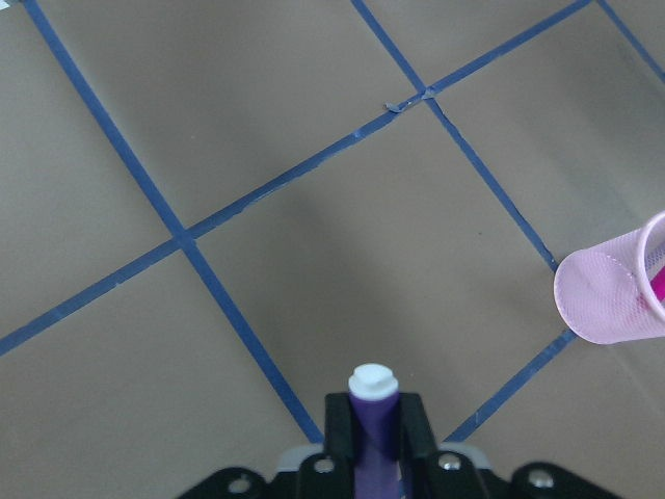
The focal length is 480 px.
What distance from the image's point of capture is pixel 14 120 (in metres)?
0.361

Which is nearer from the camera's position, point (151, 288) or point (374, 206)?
point (151, 288)

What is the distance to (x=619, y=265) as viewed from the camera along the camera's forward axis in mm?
335

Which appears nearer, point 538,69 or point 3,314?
point 3,314

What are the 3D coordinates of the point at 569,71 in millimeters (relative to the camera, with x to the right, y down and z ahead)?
(231, -177, 474)

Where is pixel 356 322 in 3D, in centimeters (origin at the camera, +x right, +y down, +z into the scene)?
(1.7, 5.5, 37.0)

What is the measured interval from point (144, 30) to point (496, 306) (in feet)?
1.213

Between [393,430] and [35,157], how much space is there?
348mm

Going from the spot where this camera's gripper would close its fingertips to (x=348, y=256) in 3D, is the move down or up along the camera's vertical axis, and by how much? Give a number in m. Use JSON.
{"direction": "up", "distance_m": 0.054}

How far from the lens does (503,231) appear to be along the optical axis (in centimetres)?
41.4

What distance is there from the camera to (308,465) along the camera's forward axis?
111 mm

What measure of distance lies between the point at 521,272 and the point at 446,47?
0.728 feet

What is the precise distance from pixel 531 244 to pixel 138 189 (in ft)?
1.066

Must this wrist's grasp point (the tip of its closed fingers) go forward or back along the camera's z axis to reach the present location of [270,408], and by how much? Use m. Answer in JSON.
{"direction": "forward", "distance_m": 0.182}

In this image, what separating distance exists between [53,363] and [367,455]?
287mm

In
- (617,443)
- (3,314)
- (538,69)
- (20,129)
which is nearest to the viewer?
(3,314)

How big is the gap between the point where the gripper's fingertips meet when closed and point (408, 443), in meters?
0.041

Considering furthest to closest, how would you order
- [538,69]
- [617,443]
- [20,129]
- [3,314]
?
[538,69]
[617,443]
[20,129]
[3,314]

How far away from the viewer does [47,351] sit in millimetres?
325

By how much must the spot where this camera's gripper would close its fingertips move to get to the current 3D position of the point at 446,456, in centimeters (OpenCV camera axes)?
(1.3, -1.0, -5.0)

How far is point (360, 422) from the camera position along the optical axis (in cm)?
13.8

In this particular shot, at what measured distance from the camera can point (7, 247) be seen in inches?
13.29

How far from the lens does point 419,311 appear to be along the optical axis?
1.252ft

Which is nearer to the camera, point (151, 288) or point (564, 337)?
point (151, 288)

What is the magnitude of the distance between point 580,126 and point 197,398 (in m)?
0.415

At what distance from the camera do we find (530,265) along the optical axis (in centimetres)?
41.0

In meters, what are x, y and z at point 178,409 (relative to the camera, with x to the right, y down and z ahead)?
(-0.108, 0.108, 0.331)
